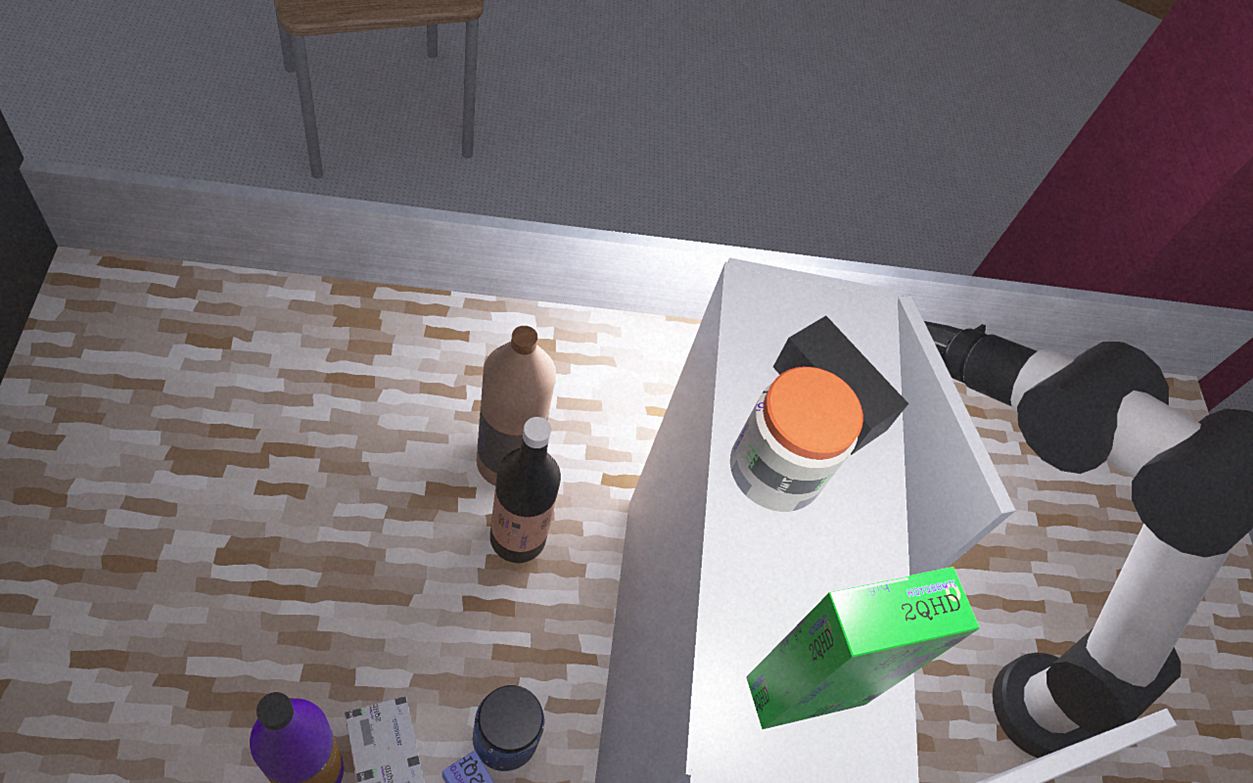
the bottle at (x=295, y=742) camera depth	0.94 meters.
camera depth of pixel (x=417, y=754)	1.10 meters.
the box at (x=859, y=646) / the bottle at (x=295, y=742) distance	0.62 meters.
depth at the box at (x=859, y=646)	0.55 meters.
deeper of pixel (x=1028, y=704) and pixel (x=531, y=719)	Pixel (x=1028, y=704).
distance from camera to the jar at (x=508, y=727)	1.10 meters.
